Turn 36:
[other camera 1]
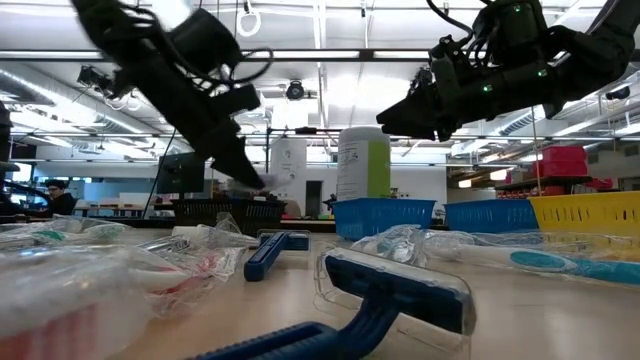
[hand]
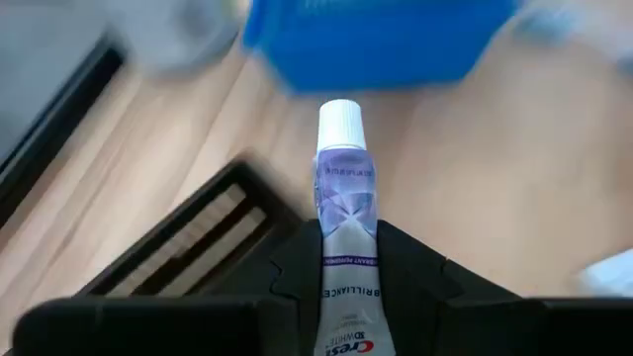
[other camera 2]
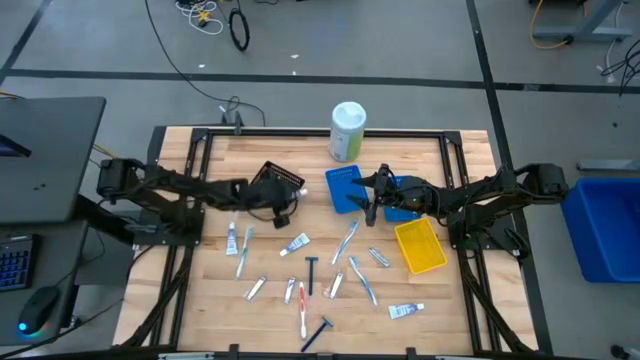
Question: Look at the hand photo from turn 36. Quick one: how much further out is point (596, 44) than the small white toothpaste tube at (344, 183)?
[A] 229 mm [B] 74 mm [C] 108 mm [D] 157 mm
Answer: C

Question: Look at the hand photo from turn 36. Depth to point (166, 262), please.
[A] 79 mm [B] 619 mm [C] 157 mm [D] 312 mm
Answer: C

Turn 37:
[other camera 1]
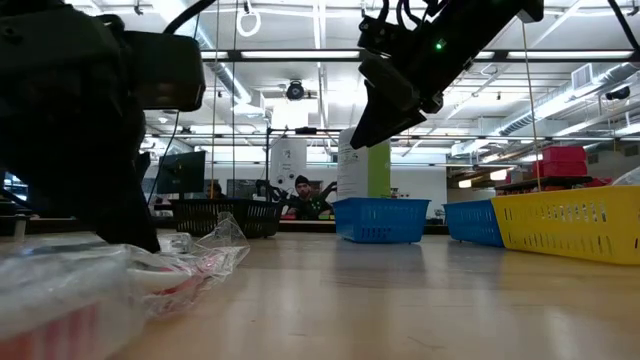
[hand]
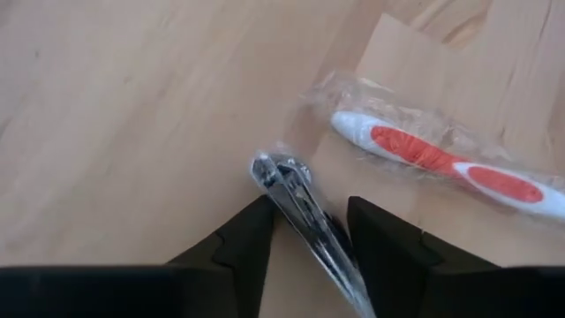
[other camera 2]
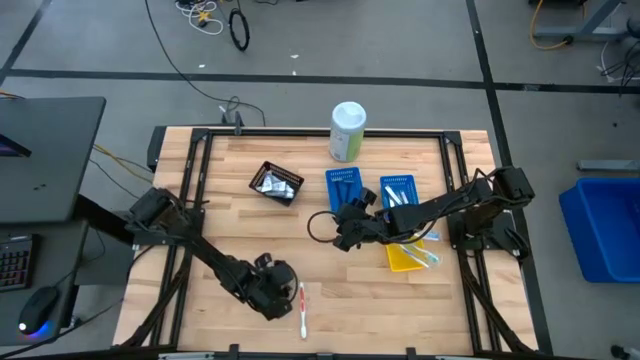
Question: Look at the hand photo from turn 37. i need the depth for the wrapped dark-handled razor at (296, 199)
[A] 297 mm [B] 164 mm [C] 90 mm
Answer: C

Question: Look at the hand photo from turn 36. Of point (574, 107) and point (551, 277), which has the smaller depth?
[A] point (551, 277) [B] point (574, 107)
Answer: A

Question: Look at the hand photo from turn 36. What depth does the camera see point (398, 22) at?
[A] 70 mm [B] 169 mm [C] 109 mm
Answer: B

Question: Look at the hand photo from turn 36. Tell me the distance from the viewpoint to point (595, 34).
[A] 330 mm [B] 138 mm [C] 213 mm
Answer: C

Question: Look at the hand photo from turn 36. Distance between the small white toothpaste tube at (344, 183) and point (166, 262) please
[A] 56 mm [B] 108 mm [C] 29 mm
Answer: B

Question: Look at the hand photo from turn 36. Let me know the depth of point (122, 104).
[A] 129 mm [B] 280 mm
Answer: B

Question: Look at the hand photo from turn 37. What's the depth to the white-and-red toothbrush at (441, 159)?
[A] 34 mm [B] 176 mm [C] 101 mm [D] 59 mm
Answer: C

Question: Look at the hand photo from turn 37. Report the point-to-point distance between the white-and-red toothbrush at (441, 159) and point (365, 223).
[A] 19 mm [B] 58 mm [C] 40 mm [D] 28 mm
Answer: C

